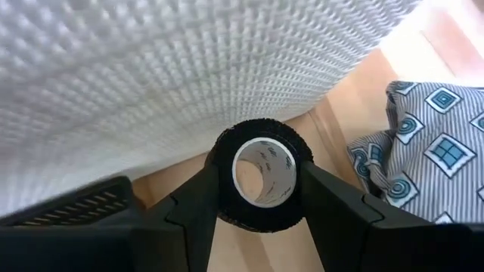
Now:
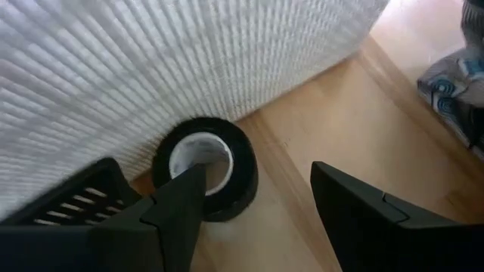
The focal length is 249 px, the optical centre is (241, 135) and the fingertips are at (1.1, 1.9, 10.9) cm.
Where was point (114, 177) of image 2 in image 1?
[124, 191]
